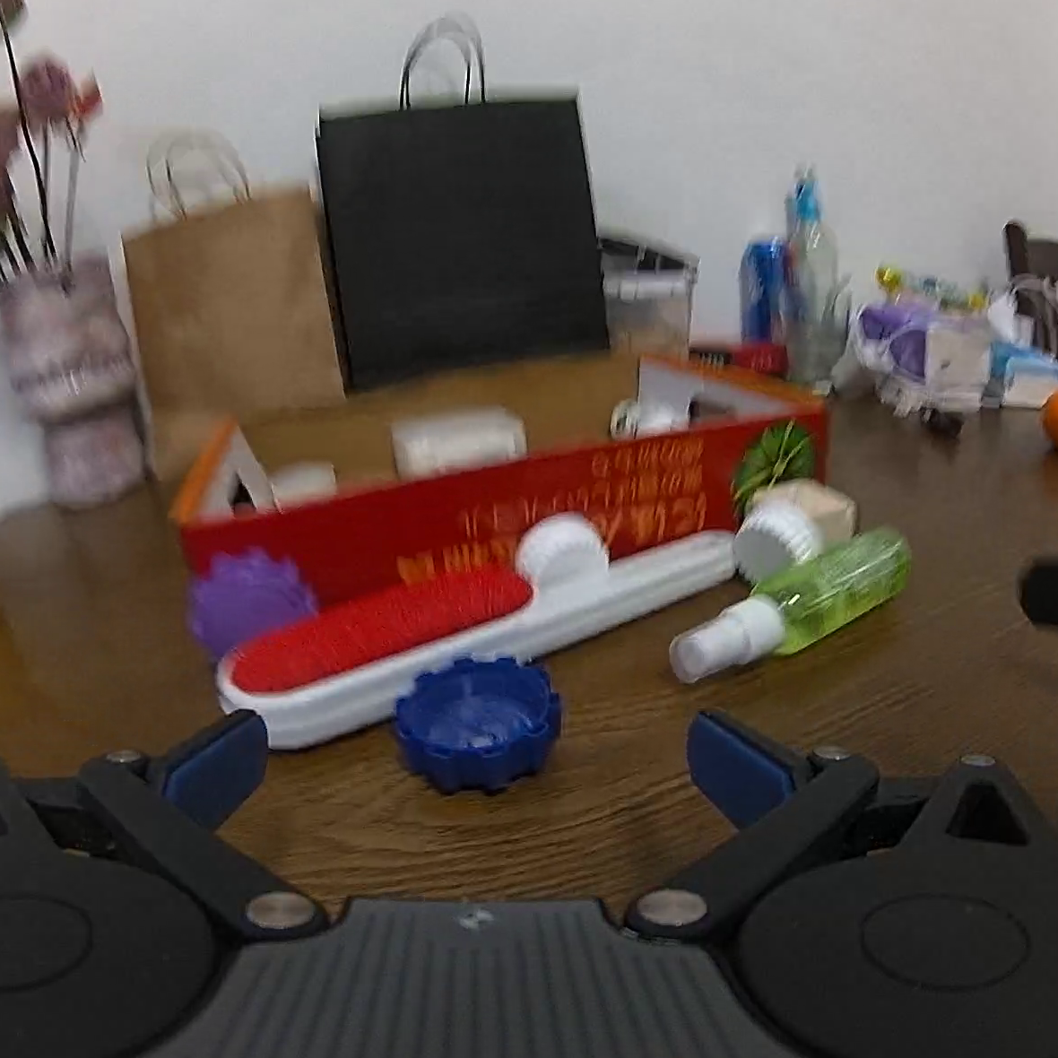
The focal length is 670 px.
How wide is the blue cap at (474, 726) where the fingers would close on it (m)? Roughly is fine. Digits only.

0.05

Is the white cap at (749, 629) or is the red box at (649, 491) the farther one from the camera?

red box

Of the two, the brown paper bag at (225, 281) and the blue cap at (474, 726), which is closest to the camera?

blue cap

